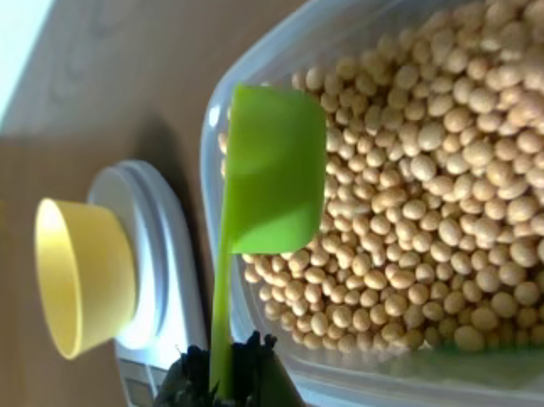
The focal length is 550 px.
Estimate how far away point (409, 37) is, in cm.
15.3
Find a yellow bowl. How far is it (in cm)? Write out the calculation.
Pixel: (85, 265)
Opposite edges: (73, 203), (98, 342)
Apparent size = sqrt((98 - 73)^2 + (342 - 203)^2) = 141 px
Physical size ≈ 10.0 cm
Distance from the camera = focal length * physical size / apparent size = 550 * 10.0 / 141 = 39.0 cm
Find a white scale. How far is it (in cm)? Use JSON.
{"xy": [130, 189], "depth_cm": 39.2}
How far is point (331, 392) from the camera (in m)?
0.165
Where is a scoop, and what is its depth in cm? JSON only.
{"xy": [276, 151], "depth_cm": 12.4}
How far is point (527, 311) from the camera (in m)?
0.146
